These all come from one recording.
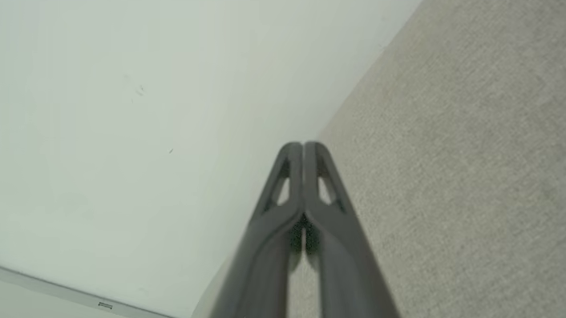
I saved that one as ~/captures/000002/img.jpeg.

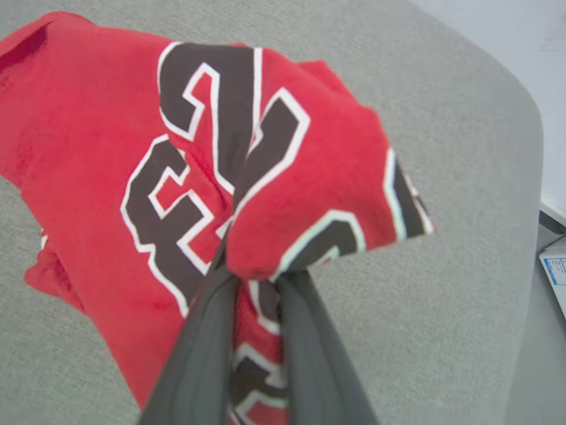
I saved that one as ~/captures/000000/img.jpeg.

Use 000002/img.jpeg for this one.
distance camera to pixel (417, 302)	22.3 centimetres
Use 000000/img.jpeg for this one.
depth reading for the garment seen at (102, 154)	13.7 centimetres
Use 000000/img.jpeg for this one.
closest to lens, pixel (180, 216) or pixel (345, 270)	pixel (180, 216)
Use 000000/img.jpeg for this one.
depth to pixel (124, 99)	13.1 centimetres
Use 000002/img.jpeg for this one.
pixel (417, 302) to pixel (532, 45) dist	16.1 centimetres
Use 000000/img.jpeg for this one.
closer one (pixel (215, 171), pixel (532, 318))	pixel (215, 171)
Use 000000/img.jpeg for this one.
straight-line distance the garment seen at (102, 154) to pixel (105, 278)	6.4 centimetres
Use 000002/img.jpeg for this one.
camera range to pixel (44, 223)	93.2 centimetres
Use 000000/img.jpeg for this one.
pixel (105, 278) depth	11.5 centimetres
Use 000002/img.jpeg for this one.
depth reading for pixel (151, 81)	66.9 centimetres
